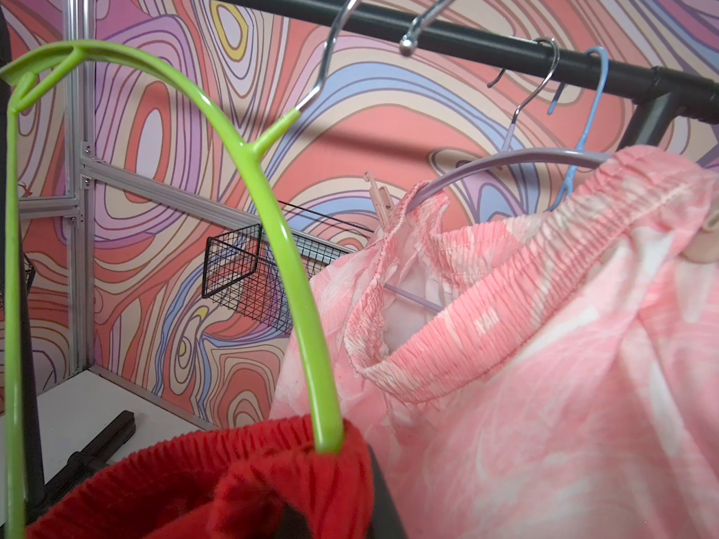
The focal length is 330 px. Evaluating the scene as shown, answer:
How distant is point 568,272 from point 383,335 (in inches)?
7.22

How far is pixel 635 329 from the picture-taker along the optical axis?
0.129 m

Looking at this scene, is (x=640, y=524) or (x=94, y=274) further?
(x=94, y=274)

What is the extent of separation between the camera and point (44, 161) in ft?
1.961

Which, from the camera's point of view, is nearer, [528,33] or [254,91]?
[528,33]

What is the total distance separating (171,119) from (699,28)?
0.794 meters

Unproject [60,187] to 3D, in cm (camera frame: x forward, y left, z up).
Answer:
(63.9, 61.9, 15.7)

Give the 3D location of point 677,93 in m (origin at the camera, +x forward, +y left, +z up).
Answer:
(0.256, -0.227, 0.117)

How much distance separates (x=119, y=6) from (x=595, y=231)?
818 mm

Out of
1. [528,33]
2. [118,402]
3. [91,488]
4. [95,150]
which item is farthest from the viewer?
[118,402]

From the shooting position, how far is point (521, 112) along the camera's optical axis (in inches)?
19.57

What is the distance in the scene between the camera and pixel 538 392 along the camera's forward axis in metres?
0.133

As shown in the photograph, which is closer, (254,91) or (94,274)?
(254,91)

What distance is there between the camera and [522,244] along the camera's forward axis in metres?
0.205

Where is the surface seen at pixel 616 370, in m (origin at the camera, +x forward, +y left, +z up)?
(0.127, -0.094, -0.035)

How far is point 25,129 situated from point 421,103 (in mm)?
701

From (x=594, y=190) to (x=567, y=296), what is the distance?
5.0cm

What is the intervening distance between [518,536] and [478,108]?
1.678ft

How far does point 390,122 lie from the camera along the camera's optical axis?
541 mm

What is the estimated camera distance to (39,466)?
0.445 m

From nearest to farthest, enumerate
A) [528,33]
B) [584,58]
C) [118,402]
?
1. [584,58]
2. [528,33]
3. [118,402]

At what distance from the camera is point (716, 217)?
5.13 inches

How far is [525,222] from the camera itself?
209 millimetres
